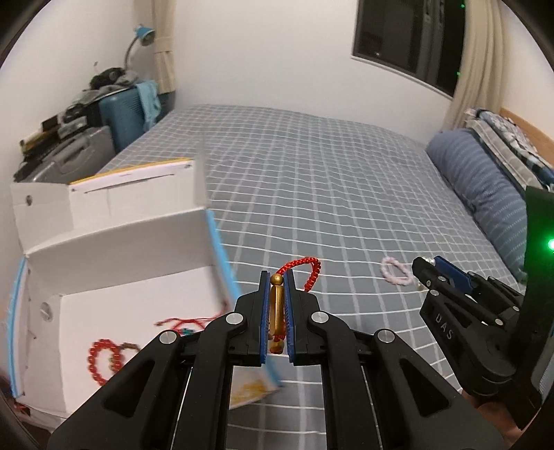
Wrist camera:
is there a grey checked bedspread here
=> yes
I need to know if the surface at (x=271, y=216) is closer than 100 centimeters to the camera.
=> yes
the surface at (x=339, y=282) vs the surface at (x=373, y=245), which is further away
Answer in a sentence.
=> The farther one is the surface at (x=373, y=245).
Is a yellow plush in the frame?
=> no
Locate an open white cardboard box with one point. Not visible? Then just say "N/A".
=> (x=139, y=287)
